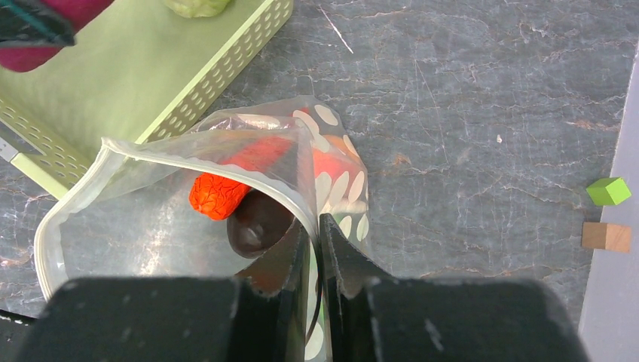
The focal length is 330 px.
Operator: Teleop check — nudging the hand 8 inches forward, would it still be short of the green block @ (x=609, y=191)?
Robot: no
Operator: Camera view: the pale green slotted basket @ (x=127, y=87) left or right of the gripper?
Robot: Left, no doubt.
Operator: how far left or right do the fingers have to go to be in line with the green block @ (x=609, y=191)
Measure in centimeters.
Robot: 33.2 centimeters right or so.
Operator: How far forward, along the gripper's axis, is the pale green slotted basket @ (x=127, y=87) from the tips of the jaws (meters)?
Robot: Around 0.212 meters forward.
